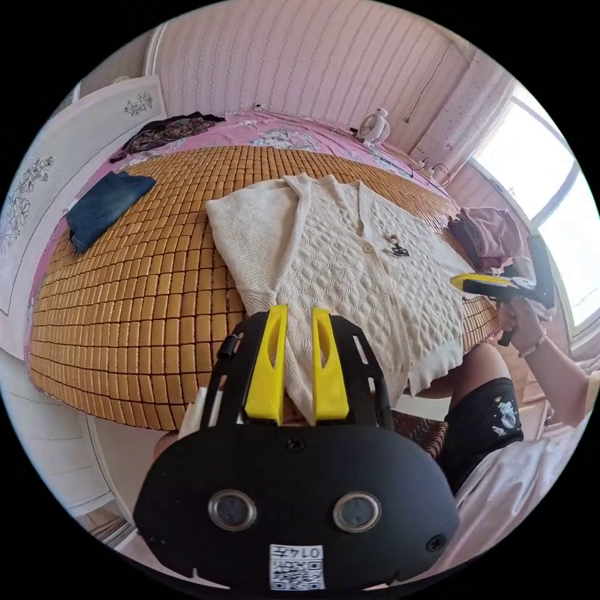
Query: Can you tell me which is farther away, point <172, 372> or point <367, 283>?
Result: Point <367, 283>.
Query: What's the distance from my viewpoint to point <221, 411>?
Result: Roughly 0.058 meters.
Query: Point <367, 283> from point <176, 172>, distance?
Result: Roughly 0.641 meters.
